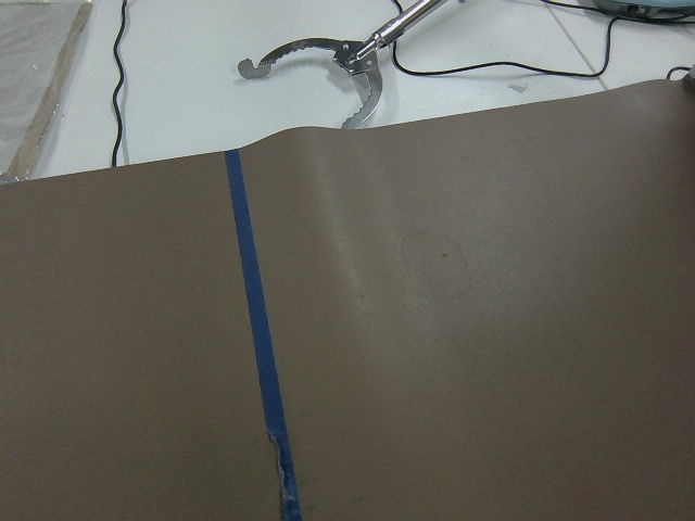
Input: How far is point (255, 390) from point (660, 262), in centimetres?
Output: 26.4 centimeters
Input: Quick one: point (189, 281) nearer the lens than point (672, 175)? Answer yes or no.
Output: Yes
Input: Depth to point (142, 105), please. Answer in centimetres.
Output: 52.6 centimeters
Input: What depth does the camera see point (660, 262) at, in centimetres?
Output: 32.3 centimeters
